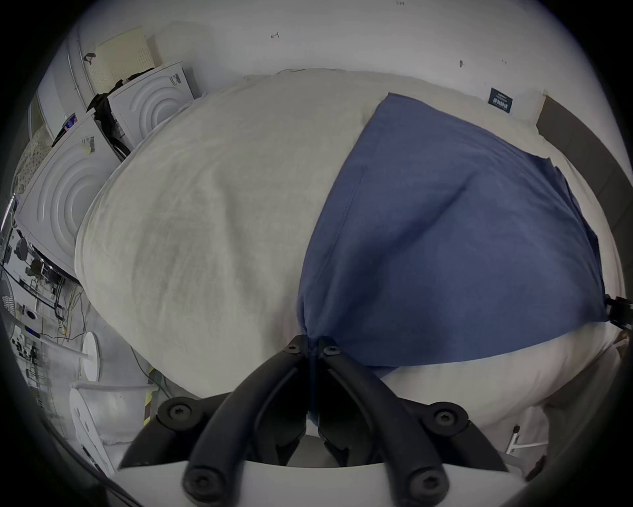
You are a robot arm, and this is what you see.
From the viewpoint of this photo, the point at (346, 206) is 15.2cm away.
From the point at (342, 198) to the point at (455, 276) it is 11.3cm.
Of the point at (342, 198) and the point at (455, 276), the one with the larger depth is the point at (342, 198).
